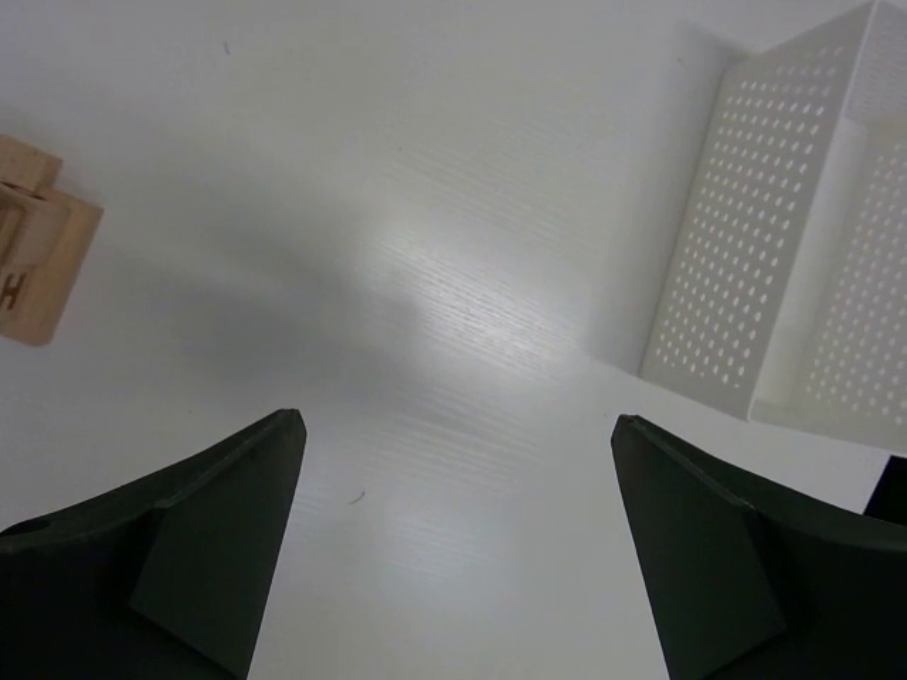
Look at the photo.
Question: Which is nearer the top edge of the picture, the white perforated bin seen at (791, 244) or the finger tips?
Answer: The white perforated bin seen at (791, 244) is nearer the top of the picture than the finger tips.

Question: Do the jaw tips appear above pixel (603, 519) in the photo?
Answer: Yes.

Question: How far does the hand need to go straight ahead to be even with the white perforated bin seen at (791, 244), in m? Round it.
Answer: 0.12 m along the approach axis.

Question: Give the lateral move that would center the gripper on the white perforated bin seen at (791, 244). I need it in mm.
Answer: That's 158 mm right.

